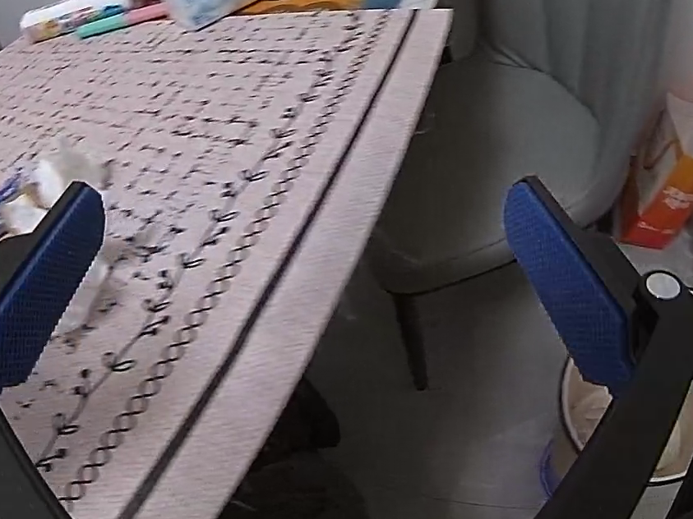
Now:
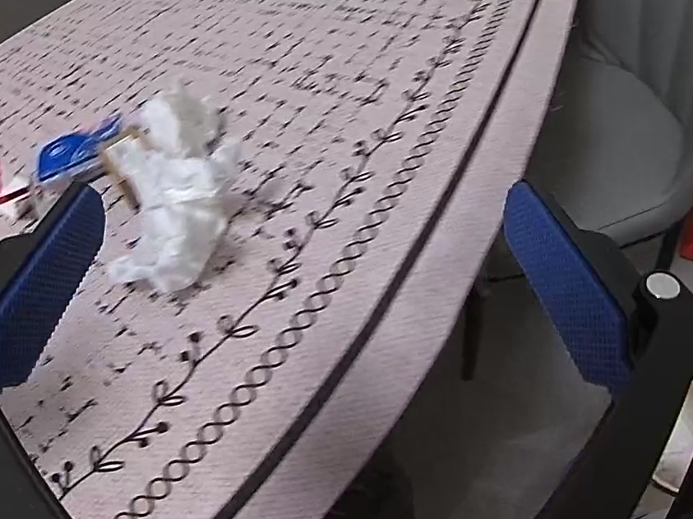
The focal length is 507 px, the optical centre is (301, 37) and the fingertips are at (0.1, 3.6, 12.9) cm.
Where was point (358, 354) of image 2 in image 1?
[221, 382]
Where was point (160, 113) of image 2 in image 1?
[47, 171]
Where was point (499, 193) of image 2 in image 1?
[357, 222]
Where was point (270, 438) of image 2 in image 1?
[148, 460]
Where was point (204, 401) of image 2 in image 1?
[93, 428]
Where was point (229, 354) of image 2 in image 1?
[113, 386]
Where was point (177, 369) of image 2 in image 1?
[71, 401]
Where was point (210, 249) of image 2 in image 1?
[93, 293]
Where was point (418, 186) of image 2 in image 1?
[278, 222]
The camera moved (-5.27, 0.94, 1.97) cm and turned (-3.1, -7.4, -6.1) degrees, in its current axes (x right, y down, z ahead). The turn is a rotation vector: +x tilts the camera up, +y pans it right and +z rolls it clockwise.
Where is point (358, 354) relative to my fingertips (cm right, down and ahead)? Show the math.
In image 1: (221, 382)
Lens distortion: too large to triangulate
Estimated depth ~ 18.8 cm
Right of the camera ~ 2.4 cm
Down from the camera ~ 13.8 cm
Offset = (right, down, depth) - fingertips = (2.4, 13.8, 18.8) - (0.1, 3.6, 12.9) = (2.3, 10.2, 5.9) cm
Would the fingertips close on that exact spot? no
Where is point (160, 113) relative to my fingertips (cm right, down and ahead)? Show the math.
In image 1: (47, 171)
Lens distortion: too large to triangulate
Estimated depth ~ 32.0 cm
Right of the camera ~ -9.2 cm
Down from the camera ~ 5.0 cm
Offset = (right, down, depth) - fingertips = (-9.2, 5.0, 32.0) - (0.1, 3.6, 12.9) = (-9.3, 1.4, 19.1) cm
Would the fingertips close on that exact spot? no
